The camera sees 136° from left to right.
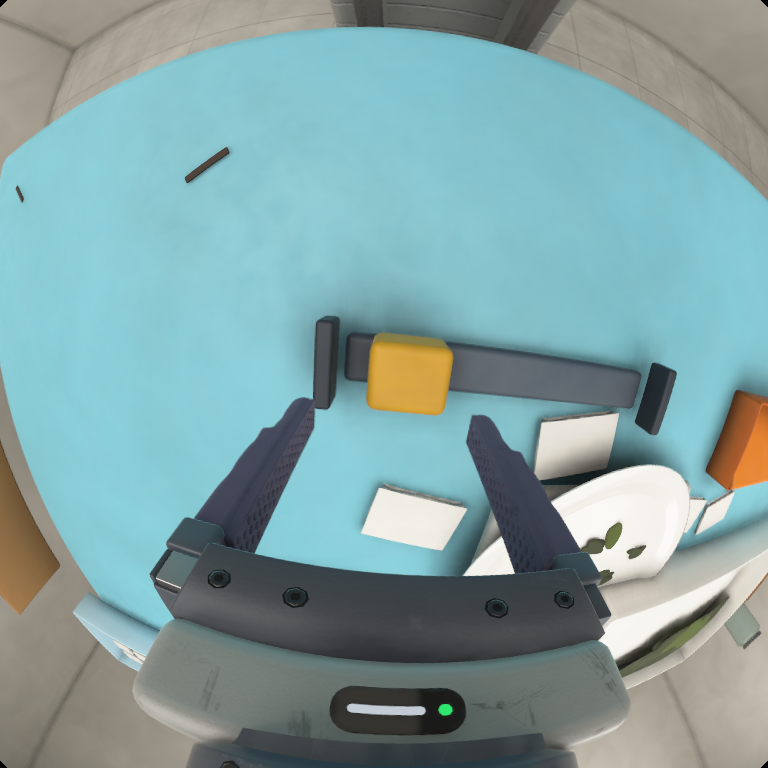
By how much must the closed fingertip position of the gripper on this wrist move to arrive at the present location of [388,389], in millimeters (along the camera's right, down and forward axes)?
(-2, -16, 26)

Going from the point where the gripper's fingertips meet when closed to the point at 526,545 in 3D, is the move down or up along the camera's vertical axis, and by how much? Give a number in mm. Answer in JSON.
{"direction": "down", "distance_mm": 29}

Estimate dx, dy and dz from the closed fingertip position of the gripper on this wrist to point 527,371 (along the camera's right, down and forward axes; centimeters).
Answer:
(10.3, -2.9, 6.0)

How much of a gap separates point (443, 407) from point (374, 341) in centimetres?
5.8

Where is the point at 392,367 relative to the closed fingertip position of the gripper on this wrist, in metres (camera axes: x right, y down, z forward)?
(0.001, -0.029, 0.022)

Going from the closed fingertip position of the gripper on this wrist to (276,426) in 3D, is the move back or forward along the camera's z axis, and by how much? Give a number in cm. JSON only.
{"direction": "back", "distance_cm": 3.7}

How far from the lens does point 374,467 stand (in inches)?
10.71

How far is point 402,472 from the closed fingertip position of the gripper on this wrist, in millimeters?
121

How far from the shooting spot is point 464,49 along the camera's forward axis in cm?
15.6

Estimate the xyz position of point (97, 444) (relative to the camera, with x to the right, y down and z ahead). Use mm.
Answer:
(-352, 74, 284)

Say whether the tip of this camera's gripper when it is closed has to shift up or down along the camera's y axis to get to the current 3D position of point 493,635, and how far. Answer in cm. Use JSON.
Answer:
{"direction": "down", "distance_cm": 2.4}

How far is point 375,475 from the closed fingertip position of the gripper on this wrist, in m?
0.124

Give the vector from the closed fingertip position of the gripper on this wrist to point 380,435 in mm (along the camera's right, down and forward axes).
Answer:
(-7, 22, 95)

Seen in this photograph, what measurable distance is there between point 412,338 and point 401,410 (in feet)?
0.153

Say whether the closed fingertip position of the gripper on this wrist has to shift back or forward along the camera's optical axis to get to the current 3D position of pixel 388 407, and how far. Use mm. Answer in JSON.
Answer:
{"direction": "forward", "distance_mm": 30}

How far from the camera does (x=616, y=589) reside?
279 mm

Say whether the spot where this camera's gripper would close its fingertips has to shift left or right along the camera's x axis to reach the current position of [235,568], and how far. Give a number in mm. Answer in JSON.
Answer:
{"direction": "left", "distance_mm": 33}

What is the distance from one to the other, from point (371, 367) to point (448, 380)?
0.047 meters

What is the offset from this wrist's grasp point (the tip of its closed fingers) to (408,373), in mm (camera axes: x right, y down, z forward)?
(10, -26, 22)

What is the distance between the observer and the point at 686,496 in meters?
0.238
